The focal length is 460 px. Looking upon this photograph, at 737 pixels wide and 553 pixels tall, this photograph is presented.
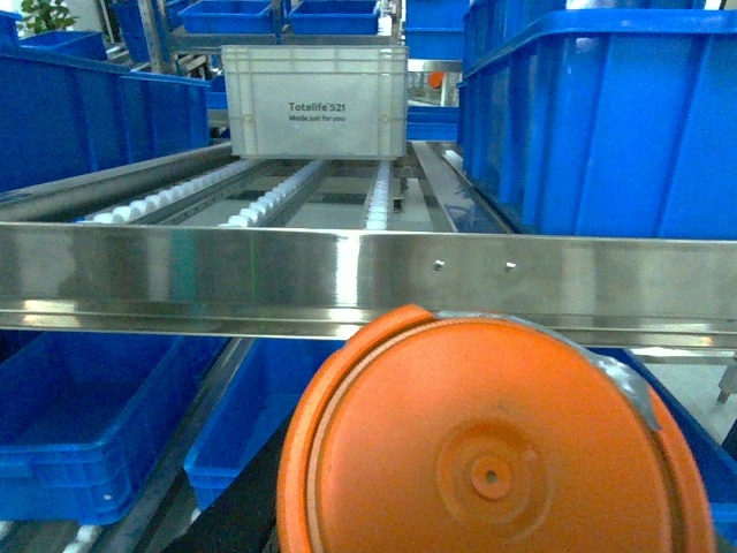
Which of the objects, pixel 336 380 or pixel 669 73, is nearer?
pixel 336 380

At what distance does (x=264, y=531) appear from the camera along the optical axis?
6.9cm

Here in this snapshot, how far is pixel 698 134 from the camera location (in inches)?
13.17

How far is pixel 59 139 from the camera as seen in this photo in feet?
2.048

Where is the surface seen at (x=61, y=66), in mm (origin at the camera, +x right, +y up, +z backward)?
(-421, 297, -615)

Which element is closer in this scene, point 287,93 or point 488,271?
point 488,271

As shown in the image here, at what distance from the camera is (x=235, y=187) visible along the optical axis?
2.798ft

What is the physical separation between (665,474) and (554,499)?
0.017 metres

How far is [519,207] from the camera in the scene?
43.6 centimetres

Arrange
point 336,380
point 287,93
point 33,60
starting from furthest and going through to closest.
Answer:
point 287,93, point 33,60, point 336,380

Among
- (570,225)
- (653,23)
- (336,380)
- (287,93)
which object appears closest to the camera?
(336,380)

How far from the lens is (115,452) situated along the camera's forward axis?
717 mm

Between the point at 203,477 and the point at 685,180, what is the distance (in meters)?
0.651

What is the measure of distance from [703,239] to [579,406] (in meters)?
0.376

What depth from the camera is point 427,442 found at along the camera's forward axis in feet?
0.247

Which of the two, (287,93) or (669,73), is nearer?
(669,73)

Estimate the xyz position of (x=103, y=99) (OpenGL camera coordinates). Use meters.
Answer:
(-0.427, 0.295, -0.719)

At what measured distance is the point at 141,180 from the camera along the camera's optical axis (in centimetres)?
70.2

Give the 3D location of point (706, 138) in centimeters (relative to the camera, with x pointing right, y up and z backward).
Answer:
(24.2, 10.9, -33.6)

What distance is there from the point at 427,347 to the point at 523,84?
409 millimetres

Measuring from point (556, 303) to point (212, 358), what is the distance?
3.338 ft

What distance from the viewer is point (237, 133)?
973mm

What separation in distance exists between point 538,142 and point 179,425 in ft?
2.959
